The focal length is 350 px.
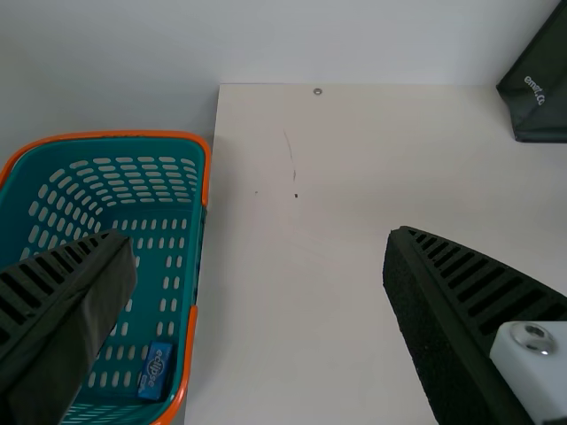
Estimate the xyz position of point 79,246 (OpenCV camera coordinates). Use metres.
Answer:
(-0.059, 0.011, 0.098)

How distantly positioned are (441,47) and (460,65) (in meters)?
0.06

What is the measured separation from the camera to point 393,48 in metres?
0.55

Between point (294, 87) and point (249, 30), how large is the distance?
124 mm

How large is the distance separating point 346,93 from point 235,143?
0.21m

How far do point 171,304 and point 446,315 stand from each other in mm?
552

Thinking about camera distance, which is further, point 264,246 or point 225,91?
point 225,91

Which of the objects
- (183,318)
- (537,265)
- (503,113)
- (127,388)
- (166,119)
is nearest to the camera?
(183,318)

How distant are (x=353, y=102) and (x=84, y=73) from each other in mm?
461

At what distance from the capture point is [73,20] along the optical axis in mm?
501

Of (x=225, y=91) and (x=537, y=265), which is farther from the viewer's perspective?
(x=225, y=91)

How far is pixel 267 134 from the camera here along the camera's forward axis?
554 mm

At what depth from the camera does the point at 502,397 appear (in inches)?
2.38

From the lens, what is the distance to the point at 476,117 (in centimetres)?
56.9

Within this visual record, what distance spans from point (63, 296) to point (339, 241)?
409 millimetres

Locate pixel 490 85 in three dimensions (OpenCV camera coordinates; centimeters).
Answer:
(36.5, -21.5, 60.4)

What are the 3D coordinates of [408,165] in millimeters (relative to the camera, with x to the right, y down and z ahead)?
(191, -64, 526)

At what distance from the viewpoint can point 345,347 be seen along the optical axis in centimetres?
40.7

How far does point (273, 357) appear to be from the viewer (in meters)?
0.40

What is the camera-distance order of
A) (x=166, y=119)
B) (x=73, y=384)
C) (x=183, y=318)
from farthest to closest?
(x=166, y=119), (x=183, y=318), (x=73, y=384)

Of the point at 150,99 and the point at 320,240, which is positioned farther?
the point at 150,99

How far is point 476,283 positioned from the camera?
8.3 cm

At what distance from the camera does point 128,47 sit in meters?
0.54
